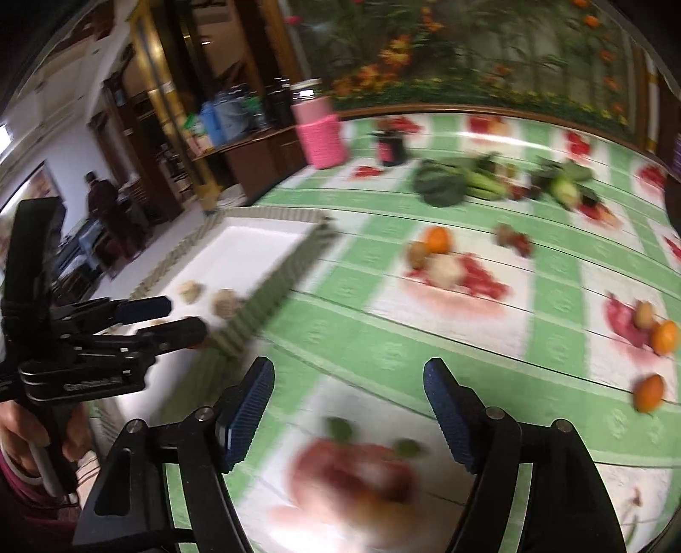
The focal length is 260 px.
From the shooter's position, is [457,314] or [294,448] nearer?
[294,448]

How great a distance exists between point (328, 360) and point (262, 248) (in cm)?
19.3

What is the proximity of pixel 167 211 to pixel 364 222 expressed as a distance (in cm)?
385.7

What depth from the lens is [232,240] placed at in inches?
14.17

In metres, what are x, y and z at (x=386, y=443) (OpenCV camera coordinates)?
(0.024, 0.093, 0.142)

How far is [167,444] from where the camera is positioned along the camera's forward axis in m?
0.058

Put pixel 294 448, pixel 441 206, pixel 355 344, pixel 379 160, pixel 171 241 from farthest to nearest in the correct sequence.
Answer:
pixel 171 241, pixel 379 160, pixel 441 206, pixel 355 344, pixel 294 448

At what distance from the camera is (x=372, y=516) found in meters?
0.111

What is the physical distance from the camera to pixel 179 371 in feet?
0.701

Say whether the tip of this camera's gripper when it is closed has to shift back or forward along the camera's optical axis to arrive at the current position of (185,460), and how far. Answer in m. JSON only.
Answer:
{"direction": "back", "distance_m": 0.078}

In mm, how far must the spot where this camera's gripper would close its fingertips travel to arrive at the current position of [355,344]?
70

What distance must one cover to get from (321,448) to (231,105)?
1705 millimetres

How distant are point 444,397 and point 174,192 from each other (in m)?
4.340

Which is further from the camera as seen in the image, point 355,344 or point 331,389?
point 355,344

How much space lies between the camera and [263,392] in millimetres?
98

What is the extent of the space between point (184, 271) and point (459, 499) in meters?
0.420

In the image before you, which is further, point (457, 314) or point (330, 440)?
point (457, 314)

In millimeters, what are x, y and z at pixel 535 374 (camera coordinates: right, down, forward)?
(133, 58, 144)

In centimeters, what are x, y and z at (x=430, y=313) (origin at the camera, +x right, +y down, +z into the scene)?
(6.7, 1.7, 20.2)

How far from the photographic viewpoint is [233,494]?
0.130m

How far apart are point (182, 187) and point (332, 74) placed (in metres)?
3.710

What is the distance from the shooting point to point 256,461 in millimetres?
147

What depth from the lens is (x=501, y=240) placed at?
22.5 cm

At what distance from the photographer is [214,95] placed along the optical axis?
1.439 meters

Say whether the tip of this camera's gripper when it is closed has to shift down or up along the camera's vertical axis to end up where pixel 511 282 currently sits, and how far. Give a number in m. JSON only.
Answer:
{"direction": "up", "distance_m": 0.046}

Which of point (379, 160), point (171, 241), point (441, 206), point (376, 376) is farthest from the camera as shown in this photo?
point (171, 241)

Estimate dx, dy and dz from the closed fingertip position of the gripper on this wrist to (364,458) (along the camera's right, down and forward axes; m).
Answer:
(0.010, 0.065, 0.008)
